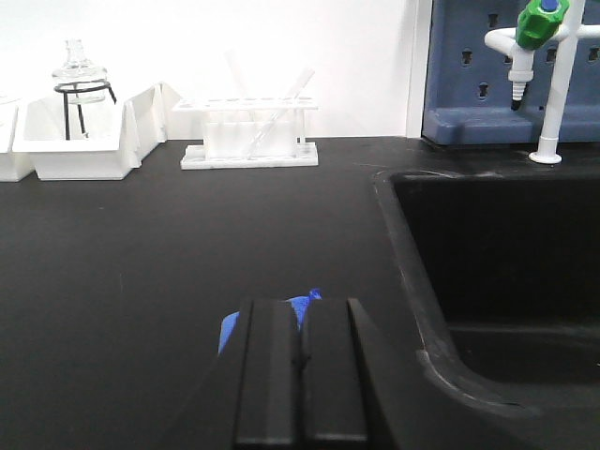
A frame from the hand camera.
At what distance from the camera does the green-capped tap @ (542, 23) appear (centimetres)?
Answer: 46.9 cm
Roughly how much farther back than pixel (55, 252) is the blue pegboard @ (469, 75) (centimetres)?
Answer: 28.2 cm
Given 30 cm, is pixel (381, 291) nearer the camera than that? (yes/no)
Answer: no
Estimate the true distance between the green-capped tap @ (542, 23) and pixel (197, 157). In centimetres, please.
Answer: 50.1 cm
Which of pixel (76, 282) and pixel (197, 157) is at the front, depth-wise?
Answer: pixel (76, 282)
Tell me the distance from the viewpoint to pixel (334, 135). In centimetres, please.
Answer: 86.6 cm
